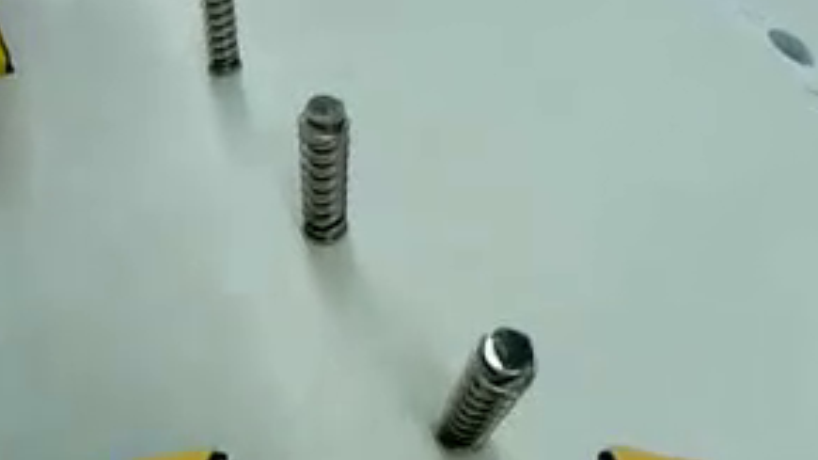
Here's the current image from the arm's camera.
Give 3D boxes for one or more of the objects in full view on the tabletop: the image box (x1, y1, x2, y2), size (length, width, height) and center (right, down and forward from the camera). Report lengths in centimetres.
1. silver metal spring: [434, 327, 536, 452]; [1.4, 1.3, 5.8]; [1.7, 4.5, 14.9] cm
2. silver metal spring: [299, 96, 350, 243]; [1.4, 1.1, 5.6]; [-2.7, -1.5, 19.0] cm

